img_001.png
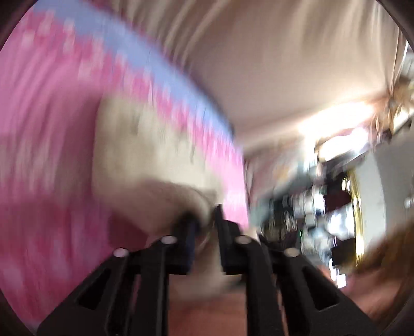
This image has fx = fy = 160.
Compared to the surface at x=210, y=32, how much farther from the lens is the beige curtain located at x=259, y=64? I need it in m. 0.097 meters
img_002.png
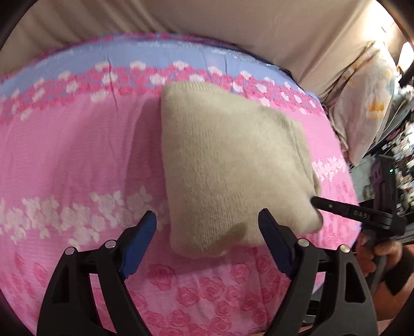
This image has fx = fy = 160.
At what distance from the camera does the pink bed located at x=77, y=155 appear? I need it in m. 0.177 meters
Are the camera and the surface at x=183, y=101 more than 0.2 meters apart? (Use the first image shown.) yes
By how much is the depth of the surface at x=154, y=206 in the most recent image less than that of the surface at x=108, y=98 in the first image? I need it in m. 0.039 meters
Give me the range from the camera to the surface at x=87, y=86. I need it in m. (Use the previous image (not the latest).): 0.207 meters
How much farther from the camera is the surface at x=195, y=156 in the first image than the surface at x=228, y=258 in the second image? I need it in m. 0.314 meters
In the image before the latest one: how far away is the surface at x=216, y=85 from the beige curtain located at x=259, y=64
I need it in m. 0.216 meters
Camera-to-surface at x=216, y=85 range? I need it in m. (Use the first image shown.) 0.632 meters
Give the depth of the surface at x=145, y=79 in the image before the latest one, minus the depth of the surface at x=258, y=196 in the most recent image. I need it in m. 0.209 meters
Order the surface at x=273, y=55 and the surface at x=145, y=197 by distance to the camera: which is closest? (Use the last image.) the surface at x=145, y=197
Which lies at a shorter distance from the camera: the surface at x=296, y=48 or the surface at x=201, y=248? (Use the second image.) the surface at x=201, y=248
